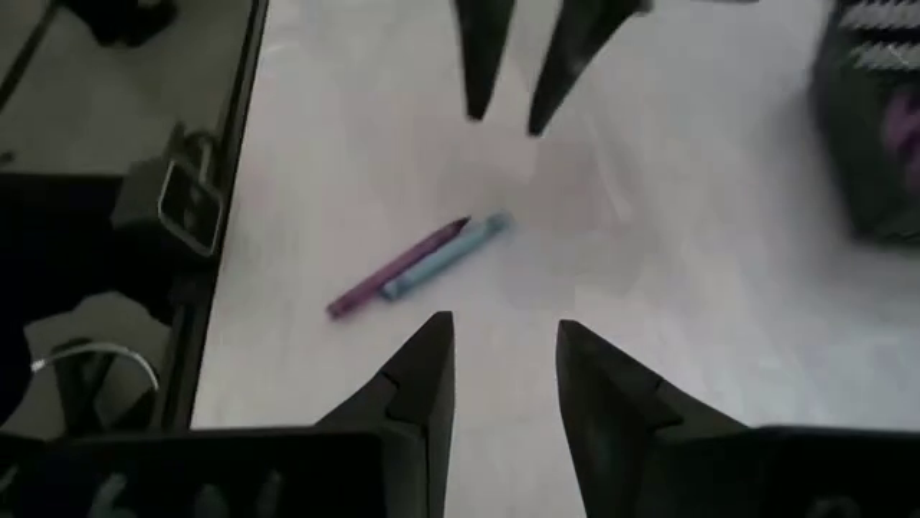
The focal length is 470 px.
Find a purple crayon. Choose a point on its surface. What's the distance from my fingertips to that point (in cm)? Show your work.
Where the fingertips would meet: at (508, 340), depth ≈ 10.9 cm
Purple crayon: at (365, 289), depth ≈ 24.7 cm
Forward = object depth - fingertip depth = 24.7 - 10.9 = 13.8 cm
Right of the fingertips ≈ -6.2 cm
Down from the fingertips ≈ -0.3 cm
Distance = √(forward² + right² + down²) = √(13.8² + (-6.2)² + (-0.3)²) = 15.1 cm
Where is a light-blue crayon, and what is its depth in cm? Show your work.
Pixel: (477, 232)
Edges: (387, 299), (504, 213)
Size in the image = √((504 - 387)² + (299 - 213)²) = 145 px
Real size ≈ 8.2 cm
Depth = focal length × real size / size in the image = 470 × 8.2 / 145 = 26.6 cm
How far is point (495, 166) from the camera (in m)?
0.291
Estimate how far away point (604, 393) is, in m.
0.076
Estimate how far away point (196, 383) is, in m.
0.235
